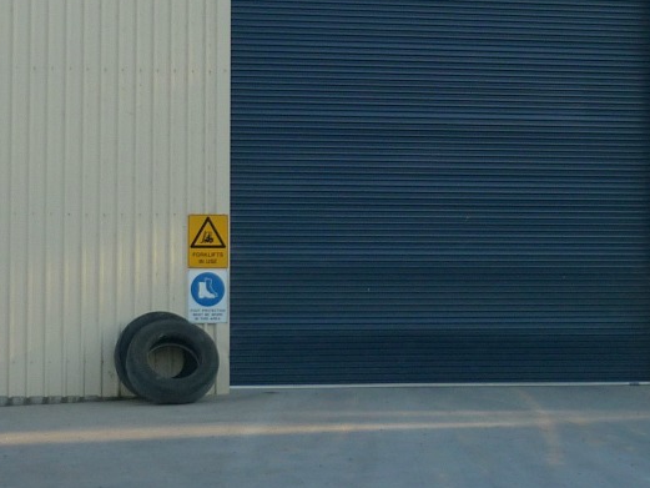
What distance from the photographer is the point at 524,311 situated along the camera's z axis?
19.4m

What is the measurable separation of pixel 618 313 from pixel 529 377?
146 centimetres

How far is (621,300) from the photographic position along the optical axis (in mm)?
19563

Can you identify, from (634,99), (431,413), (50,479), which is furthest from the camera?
(634,99)

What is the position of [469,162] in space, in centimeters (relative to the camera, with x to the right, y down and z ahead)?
(191, -107, 1937)

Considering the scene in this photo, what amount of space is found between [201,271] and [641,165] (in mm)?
6061

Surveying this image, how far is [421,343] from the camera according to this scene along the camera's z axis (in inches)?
756

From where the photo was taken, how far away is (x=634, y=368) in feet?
64.3

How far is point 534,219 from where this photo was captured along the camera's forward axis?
19.4m

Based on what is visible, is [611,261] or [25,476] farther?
[611,261]

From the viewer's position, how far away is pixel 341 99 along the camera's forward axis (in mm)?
19185

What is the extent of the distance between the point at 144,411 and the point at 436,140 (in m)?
5.21

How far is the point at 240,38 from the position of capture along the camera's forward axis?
1887 centimetres

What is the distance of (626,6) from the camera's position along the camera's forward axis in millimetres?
19603

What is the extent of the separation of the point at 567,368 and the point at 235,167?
5101 millimetres

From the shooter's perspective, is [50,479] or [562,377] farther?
[562,377]

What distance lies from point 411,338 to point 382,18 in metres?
4.20

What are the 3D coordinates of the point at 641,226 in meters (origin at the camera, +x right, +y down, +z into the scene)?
(4.23, -0.23, 19.61)

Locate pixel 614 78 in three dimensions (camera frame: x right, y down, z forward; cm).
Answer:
(389, -222, 1961)

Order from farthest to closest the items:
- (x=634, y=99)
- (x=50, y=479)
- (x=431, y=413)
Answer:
(x=634, y=99), (x=431, y=413), (x=50, y=479)

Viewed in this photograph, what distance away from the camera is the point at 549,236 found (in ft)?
63.8

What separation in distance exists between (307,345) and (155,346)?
201 cm
